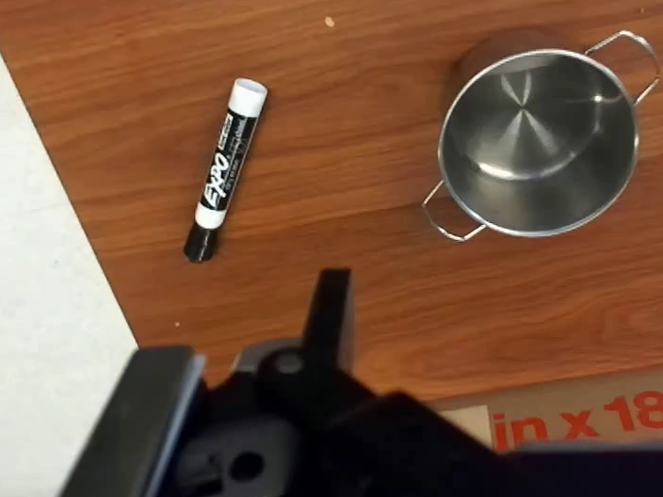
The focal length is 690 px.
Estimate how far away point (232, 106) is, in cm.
38.0
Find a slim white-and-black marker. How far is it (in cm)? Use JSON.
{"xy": [226, 169], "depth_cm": 39.5}
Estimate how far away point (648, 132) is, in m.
0.393
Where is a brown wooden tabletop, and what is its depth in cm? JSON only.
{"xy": [347, 180], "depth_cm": 41.4}
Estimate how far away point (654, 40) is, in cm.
37.1
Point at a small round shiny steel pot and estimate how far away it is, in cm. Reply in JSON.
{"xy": [546, 153], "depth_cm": 38.7}
